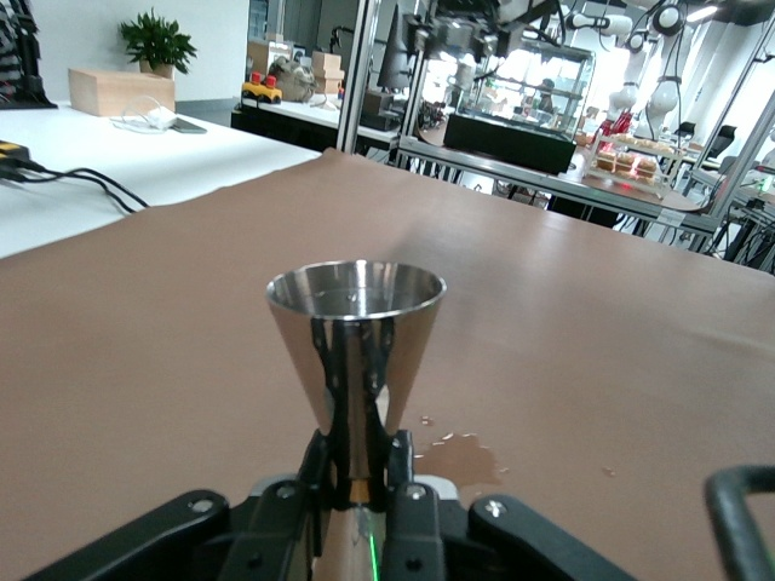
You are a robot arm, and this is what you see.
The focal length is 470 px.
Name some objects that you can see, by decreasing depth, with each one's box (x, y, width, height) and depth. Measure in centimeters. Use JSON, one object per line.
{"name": "yellow toy truck", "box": [241, 71, 41, 36], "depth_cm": 191.4}
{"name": "cardboard box", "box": [69, 69, 107, 47], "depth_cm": 112.0}
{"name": "black handle", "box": [705, 466, 70, 115], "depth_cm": 14.3}

